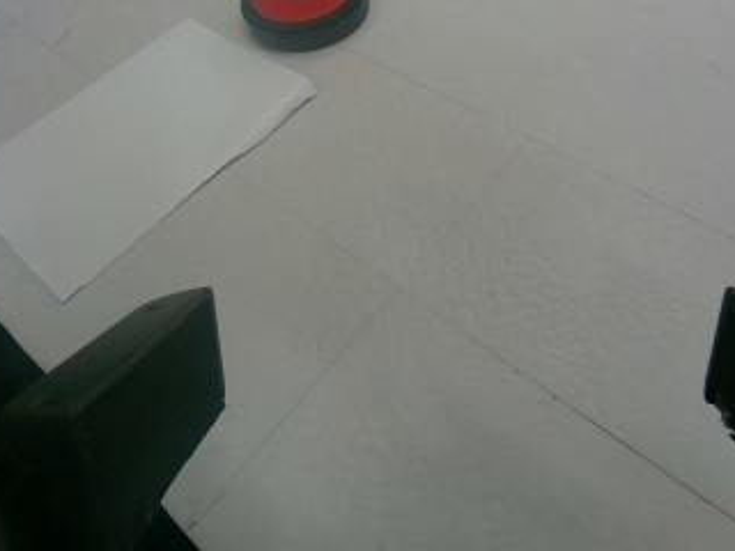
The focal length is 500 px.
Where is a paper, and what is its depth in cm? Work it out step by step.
Position in the image: (127, 150)
Edges: (7, 240), (239, 49)
Size in the image = √((239 − 7)² + (240 − 49)²) = 301 px
Actual size ≈ 14.4 cm
Distance from the camera = focal length × actual size ÷ size in the image = 500 × 14.4 ÷ 301 = 23.9 cm
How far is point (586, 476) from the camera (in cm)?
15.6
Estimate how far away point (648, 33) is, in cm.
24.7
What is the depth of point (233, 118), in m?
0.243
